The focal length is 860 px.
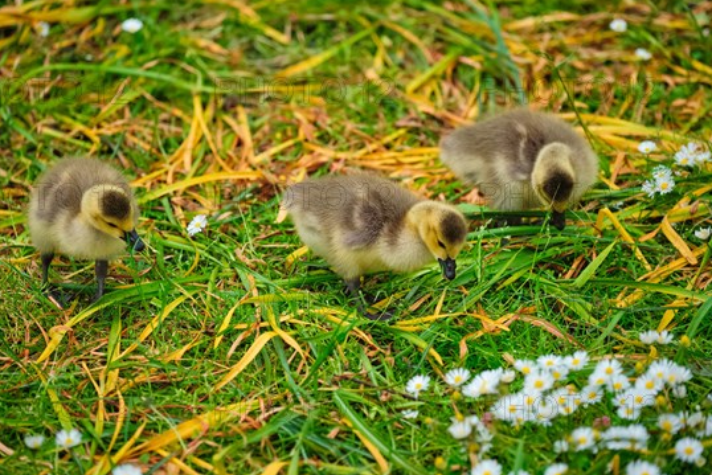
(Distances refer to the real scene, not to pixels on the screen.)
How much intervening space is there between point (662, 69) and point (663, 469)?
3104 mm

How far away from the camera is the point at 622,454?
2791 mm

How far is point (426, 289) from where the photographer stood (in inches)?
151

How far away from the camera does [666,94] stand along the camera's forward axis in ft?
16.4

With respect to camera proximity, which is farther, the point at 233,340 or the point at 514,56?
the point at 514,56

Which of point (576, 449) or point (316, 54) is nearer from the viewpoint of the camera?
point (576, 449)

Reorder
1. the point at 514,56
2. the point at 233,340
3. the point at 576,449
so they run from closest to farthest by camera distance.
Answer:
1. the point at 576,449
2. the point at 233,340
3. the point at 514,56

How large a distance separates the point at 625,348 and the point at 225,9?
3.50 meters

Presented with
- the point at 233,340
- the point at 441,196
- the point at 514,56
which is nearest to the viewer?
the point at 233,340

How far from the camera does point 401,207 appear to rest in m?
3.58

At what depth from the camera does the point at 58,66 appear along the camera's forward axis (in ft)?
16.2

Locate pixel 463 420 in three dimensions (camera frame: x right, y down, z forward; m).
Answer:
(0.37, 0.63, 2.97)

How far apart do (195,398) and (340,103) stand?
2.35 metres

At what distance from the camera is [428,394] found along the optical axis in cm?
324

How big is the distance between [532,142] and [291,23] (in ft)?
7.26

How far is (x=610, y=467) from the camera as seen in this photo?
277 centimetres

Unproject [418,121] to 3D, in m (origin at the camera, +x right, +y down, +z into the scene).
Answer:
(0.36, -0.67, 4.94)

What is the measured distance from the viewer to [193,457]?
9.91 ft

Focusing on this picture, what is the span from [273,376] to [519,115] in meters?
1.75

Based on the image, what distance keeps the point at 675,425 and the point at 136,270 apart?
7.77ft

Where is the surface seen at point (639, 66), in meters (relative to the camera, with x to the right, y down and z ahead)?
(1.70, -1.02, 5.17)

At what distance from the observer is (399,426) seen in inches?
125

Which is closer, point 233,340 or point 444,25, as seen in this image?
point 233,340
